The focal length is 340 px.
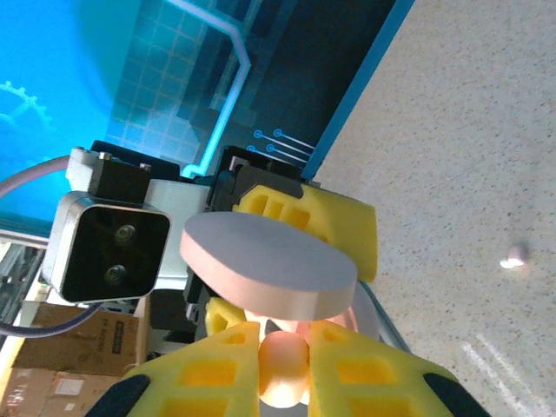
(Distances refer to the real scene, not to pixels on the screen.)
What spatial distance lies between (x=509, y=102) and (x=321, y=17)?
1.287ft

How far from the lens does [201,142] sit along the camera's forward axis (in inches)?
27.76

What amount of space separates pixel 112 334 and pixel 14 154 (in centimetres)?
145.7

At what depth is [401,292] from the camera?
1.457ft

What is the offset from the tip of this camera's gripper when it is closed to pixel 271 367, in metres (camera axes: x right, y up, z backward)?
(-0.003, -0.004, 0.008)

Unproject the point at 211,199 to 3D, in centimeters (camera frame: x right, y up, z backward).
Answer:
(-3.5, 0.7, -17.7)

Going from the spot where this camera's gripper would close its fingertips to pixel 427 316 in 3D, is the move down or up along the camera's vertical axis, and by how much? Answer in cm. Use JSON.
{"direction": "down", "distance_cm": 9.0}

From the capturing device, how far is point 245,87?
26.29 inches

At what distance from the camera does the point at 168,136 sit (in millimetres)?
681

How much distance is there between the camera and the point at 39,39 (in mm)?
547

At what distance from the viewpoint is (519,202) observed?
1.134 ft

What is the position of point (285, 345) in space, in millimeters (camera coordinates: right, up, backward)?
(2, -35, -88)

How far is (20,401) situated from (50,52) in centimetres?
170.1

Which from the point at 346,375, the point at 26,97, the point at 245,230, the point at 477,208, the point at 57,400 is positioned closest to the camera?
the point at 346,375

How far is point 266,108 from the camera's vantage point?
0.70 m

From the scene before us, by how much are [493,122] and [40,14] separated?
26.57 inches

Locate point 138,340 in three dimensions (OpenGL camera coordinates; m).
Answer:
(-0.768, -0.699, -1.844)

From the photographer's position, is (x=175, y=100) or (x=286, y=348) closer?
(x=286, y=348)

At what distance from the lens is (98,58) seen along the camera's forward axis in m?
0.58

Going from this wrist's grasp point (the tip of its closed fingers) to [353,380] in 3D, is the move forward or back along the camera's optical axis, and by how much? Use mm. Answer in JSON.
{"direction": "back", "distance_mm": 22}

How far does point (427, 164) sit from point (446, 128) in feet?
0.17

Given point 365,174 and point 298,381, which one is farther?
point 365,174

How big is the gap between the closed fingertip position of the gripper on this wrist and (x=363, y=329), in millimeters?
23

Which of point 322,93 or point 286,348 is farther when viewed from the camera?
point 322,93

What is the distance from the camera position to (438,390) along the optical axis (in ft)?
0.19

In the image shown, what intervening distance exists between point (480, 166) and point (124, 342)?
1907 mm

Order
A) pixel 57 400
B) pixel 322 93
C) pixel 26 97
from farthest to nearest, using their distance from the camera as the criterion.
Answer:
1. pixel 57 400
2. pixel 322 93
3. pixel 26 97
